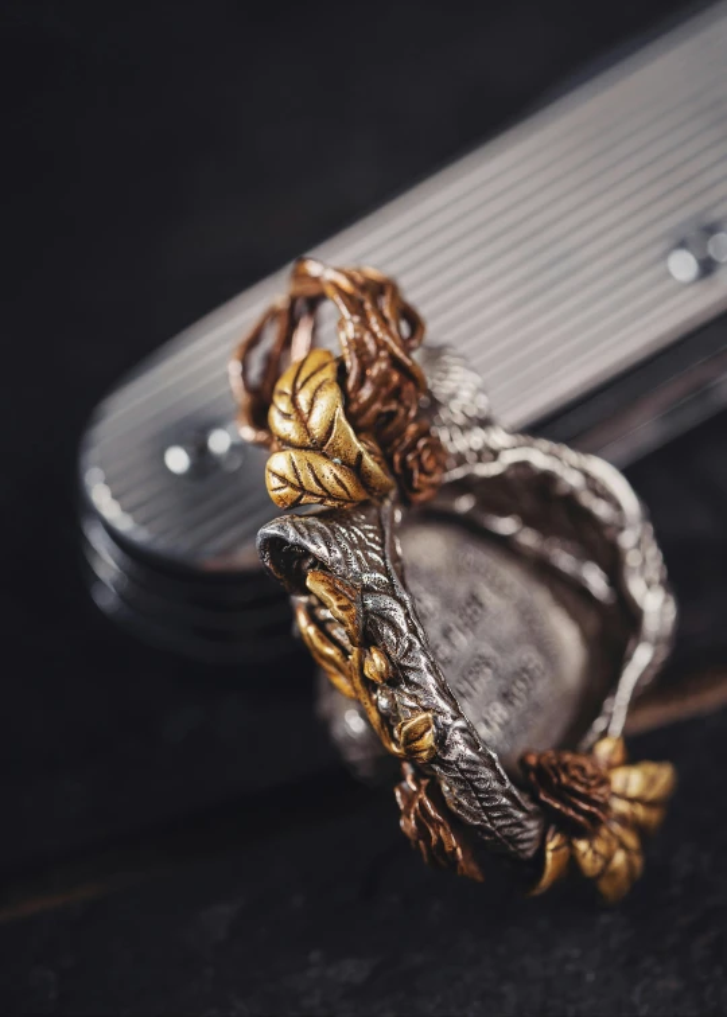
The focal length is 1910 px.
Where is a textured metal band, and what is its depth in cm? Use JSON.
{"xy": [525, 522], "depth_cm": 11.8}
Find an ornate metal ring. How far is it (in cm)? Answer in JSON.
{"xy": [458, 588], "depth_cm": 11.2}
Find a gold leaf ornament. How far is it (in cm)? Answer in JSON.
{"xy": [617, 829], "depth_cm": 10.6}
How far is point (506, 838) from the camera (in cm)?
10.1
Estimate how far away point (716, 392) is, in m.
0.13
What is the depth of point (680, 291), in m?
0.13
